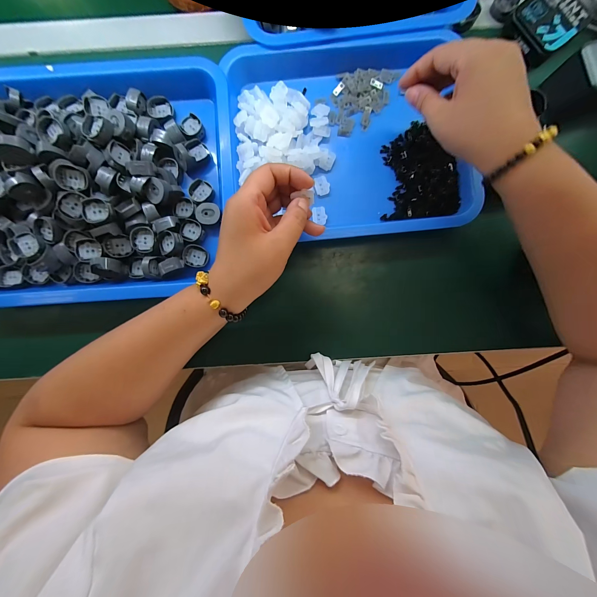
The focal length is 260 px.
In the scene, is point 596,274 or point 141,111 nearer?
point 596,274

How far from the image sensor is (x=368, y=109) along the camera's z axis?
1.010 feet

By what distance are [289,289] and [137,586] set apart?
29.5cm

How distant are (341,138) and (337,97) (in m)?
0.050

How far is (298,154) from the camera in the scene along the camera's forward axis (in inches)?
11.35

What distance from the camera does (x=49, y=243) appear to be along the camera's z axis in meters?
0.286

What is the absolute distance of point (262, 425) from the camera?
22.6 centimetres

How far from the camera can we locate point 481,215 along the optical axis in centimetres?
30.2

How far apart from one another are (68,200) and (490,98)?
0.395 metres

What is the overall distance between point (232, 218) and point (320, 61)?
25.4 centimetres

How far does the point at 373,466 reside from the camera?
0.631ft

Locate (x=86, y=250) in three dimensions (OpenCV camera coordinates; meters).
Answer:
(-0.236, -0.054, 0.286)

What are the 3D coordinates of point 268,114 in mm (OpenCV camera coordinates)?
(-34, -204, 284)

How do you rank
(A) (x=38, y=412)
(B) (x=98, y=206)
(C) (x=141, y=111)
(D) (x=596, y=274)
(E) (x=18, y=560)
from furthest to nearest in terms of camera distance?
(C) (x=141, y=111), (B) (x=98, y=206), (A) (x=38, y=412), (D) (x=596, y=274), (E) (x=18, y=560)

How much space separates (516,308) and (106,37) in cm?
58.6

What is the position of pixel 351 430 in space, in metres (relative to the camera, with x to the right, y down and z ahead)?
(0.045, 0.112, 0.218)

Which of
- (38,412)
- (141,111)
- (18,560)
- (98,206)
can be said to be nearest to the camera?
(18,560)

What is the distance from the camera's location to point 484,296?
0.326 metres

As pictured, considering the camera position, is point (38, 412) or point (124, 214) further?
point (124, 214)

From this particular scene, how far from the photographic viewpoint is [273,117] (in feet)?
0.930

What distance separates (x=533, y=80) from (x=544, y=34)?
41 millimetres

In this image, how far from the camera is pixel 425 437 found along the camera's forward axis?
0.217 m

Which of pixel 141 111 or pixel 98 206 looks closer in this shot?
pixel 98 206
